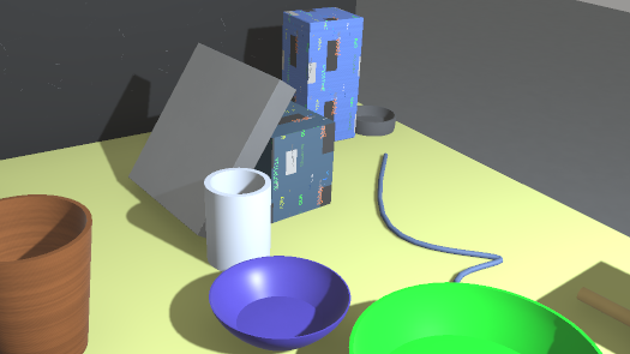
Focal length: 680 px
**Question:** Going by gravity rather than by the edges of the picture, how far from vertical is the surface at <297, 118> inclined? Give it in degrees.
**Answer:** 90°

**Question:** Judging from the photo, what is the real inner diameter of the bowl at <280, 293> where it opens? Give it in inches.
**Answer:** 3.5in

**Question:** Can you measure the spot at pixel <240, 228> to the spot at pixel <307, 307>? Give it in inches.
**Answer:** 3.0in

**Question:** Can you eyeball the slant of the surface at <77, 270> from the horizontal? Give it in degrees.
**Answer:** 82°

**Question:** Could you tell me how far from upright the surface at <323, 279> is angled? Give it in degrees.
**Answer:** 31°

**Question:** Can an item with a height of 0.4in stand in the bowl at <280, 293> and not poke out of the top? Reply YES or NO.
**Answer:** YES

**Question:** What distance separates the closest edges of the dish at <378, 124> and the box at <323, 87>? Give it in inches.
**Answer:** 0.2in

